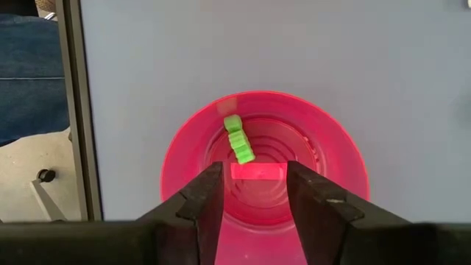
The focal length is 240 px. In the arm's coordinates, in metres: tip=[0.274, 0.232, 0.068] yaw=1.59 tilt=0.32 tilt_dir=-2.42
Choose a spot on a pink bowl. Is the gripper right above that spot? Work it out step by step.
Pink bowl: at (293, 132)
Spot straight below the gripper: (268, 146)
Gap right in the image: about 0.017 m
Gap up in the image: about 0.010 m
Image right, in the arm's axes = (cos(yaw), sin(yaw)) = (cos(1.59), sin(1.59)) = (-0.019, 1.000)
Image up, in the arm's axes = (-sin(yaw), cos(yaw)) = (-1.000, -0.019)
Move = gap right * image right + gap up * image up = 0.017 * (-0.019, 1.000) + 0.010 * (-1.000, -0.019) = (-0.010, 0.017) m
Target = tip + move = (0.274, 0.232) + (-0.010, 0.017) = (0.264, 0.249) m
Length of the move = sqrt((-0.010)^2 + 0.017^2) = 0.01972 m
Lined up (within 0.02 m)? 0.01972 < 0.02, so yes
